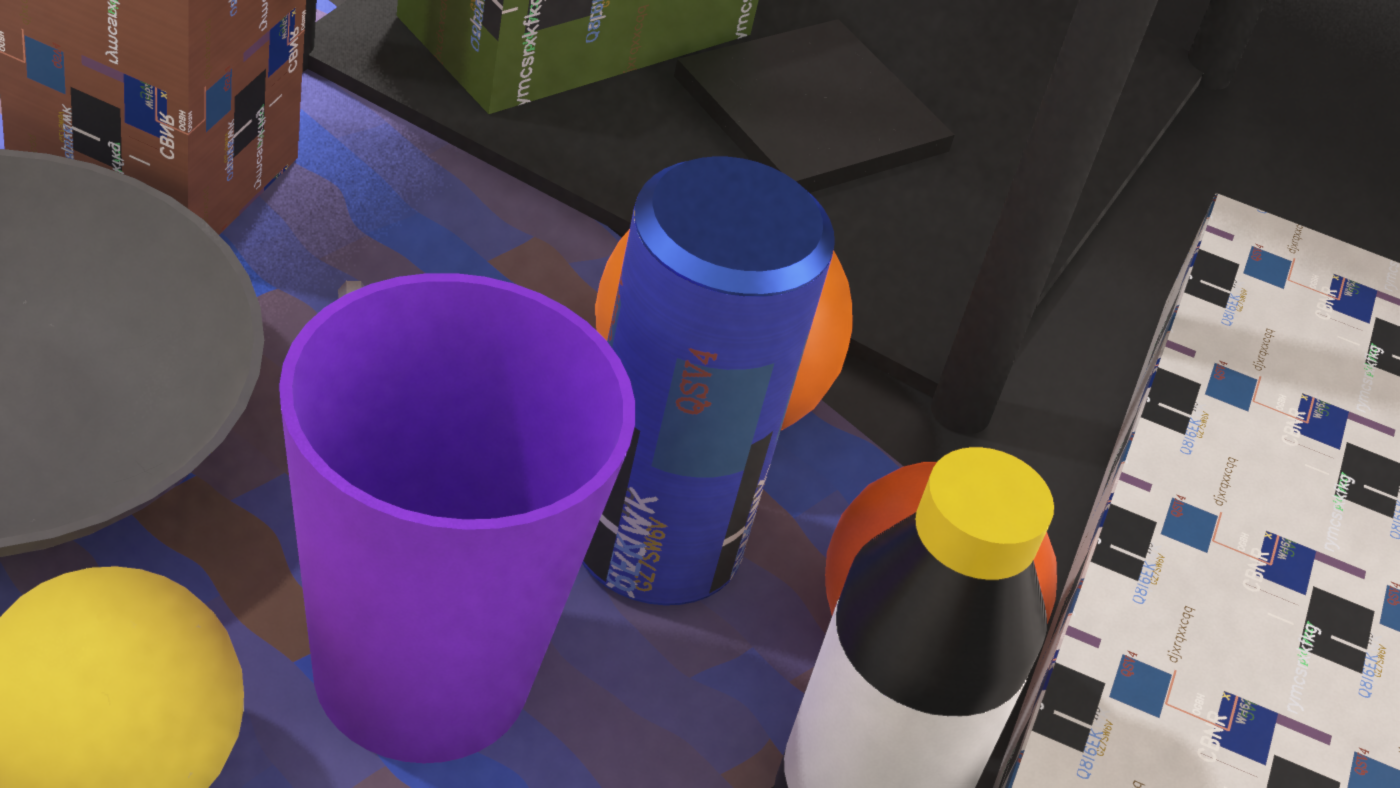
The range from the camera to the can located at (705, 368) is 54.0 cm.
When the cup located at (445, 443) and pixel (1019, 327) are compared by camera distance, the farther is pixel (1019, 327).
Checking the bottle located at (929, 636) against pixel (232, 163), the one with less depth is the bottle located at (929, 636).
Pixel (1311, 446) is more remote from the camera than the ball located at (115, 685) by 14.8 cm.
